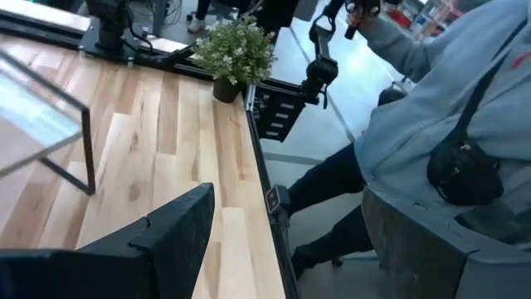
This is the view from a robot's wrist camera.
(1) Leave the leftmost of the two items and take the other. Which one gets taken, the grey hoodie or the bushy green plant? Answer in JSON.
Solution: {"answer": "the grey hoodie"}
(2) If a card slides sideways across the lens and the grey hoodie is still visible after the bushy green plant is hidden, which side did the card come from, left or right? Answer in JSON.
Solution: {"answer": "left"}
